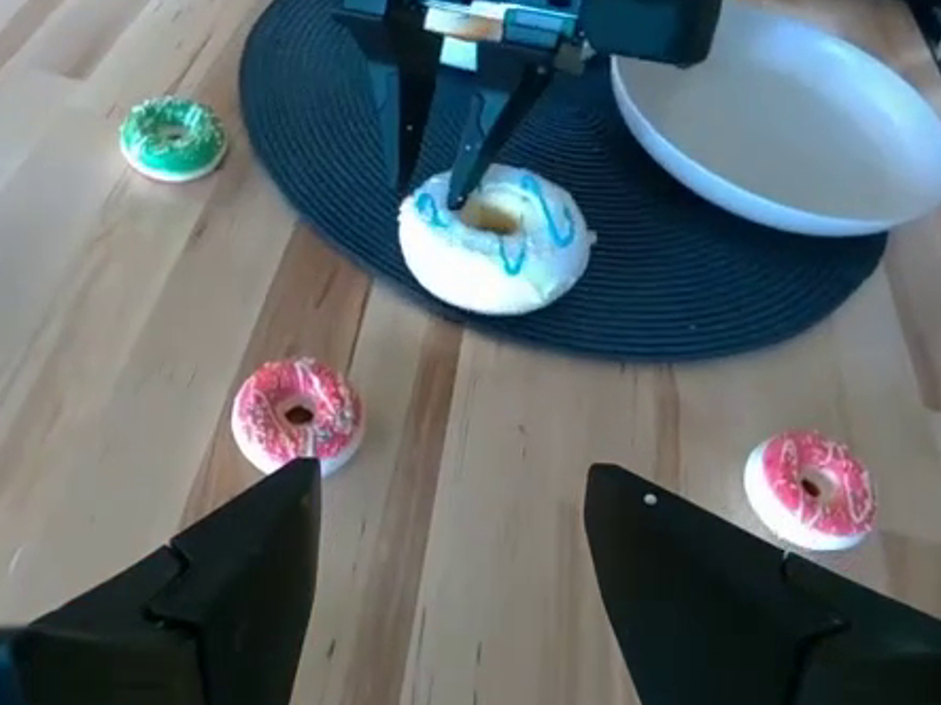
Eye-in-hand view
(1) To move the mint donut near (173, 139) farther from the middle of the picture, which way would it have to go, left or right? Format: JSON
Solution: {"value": "left"}
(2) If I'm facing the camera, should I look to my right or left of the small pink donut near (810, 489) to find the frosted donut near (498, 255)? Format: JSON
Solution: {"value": "right"}
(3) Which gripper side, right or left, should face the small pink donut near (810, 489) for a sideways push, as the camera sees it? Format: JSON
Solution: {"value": "right"}
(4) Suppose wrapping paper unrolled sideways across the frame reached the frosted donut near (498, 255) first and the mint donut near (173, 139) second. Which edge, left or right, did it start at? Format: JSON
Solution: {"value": "right"}
